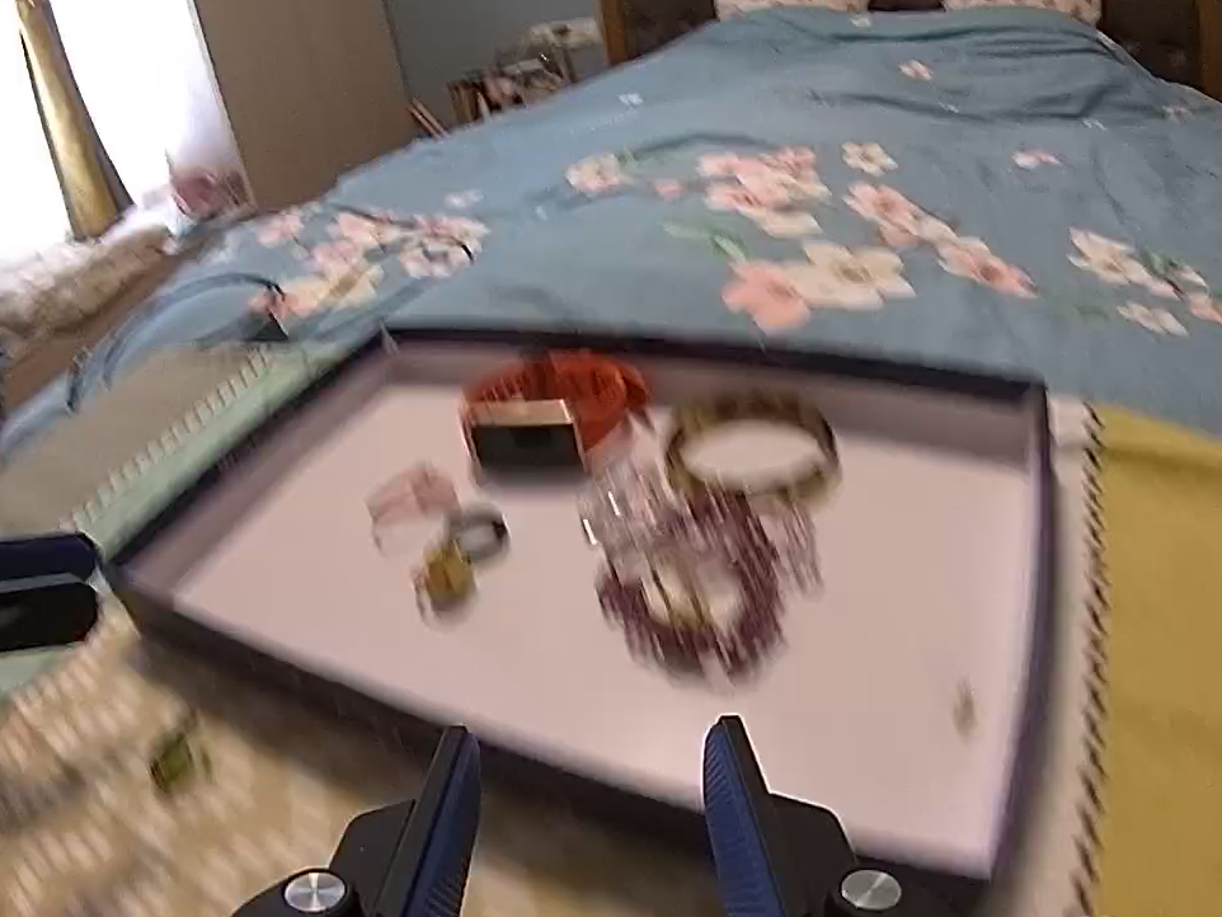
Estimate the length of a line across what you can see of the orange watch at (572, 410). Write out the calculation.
Real span ≈ 7.1 cm
Endpoints: (462, 418), (646, 405)
Span in the image = √((646 − 462)² + (418 − 405)²) = 184 px
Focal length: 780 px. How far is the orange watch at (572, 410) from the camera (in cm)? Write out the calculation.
Depth = focal length × real span ÷ span in the image = 780 × 7.1 ÷ 184 = 30.1 cm
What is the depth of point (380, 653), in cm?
23.5
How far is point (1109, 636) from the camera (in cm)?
18.5
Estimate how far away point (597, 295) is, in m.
0.540
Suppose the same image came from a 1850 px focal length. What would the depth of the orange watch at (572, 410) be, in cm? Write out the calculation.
Depth = focal length × real span ÷ span in the image = 1850 × 7.1 ÷ 184 = 71.4 cm
